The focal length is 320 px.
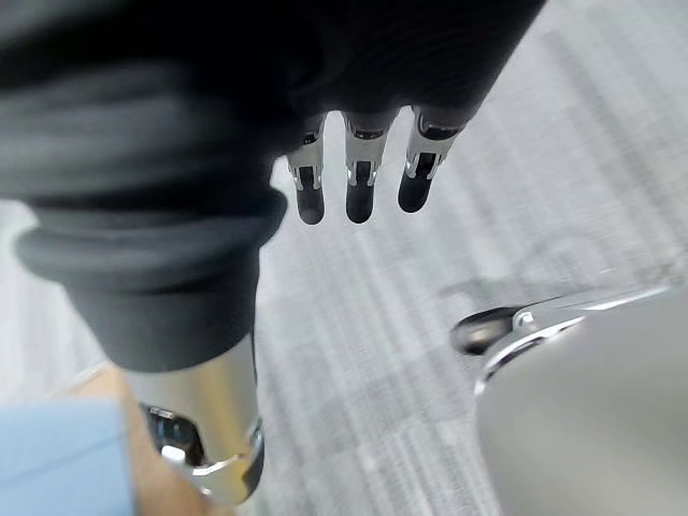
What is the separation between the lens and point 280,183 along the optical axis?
672mm

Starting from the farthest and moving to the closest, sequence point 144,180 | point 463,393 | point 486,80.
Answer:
point 463,393
point 486,80
point 144,180

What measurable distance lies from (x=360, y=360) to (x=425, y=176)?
0.468 m

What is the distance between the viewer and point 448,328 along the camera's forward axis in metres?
0.523

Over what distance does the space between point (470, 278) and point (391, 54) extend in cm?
51.4

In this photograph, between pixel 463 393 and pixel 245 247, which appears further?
pixel 463 393

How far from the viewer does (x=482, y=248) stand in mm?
522

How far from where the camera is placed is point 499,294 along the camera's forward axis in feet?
1.654

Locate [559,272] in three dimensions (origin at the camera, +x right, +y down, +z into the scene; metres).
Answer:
(0.331, 0.002, 0.480)

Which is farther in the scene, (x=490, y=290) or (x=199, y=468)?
(x=490, y=290)

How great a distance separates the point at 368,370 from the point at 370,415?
7.3cm

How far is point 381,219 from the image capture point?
587 mm

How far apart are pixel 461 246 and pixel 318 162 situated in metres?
0.446

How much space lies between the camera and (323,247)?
621 millimetres

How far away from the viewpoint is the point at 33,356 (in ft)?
3.176

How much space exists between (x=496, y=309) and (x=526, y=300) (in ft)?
0.148

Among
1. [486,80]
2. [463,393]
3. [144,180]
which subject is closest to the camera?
[144,180]

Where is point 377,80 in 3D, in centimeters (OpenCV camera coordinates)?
(0.8, -3.5, 6.0)

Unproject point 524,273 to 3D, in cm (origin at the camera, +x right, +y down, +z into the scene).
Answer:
(28.8, 0.4, 49.6)

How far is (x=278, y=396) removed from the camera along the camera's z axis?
0.615 meters

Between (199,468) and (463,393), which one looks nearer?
(199,468)

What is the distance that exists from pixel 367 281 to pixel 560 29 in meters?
0.522

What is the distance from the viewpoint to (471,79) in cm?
6.4
